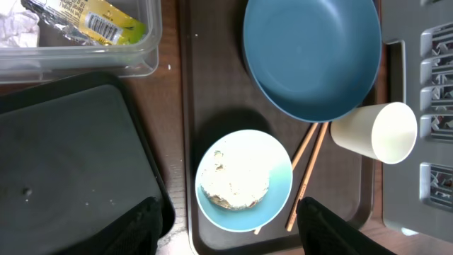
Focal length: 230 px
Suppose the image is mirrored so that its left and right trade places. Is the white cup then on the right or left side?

left

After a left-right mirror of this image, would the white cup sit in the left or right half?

left

